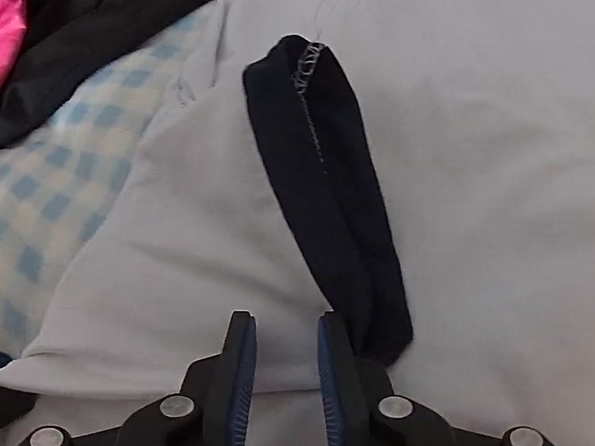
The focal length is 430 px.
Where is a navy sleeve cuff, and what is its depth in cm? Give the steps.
Location: (335, 179)
Endpoints: (284, 217), (380, 189)
Apparent size = √((380 - 284)² + (217 - 189)²) = 100 px
Real size ≈ 3.0 cm
Depth = focal length × real size / apparent size = 430 × 3.0 / 100 = 12.9 cm
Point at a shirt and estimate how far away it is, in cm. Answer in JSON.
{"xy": [566, 109], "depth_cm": 12.5}
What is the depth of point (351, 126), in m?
0.129
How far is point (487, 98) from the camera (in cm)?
13.8
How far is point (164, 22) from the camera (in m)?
0.238
